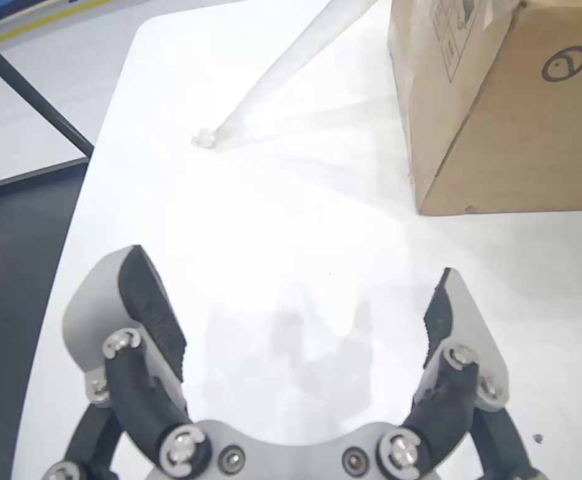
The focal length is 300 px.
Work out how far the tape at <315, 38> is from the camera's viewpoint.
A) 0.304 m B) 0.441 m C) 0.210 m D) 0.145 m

C

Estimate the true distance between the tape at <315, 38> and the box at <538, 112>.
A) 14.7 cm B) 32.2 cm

A

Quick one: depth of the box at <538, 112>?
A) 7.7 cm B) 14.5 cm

B

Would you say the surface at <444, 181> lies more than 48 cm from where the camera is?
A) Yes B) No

B

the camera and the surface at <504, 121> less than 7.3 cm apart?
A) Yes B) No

B

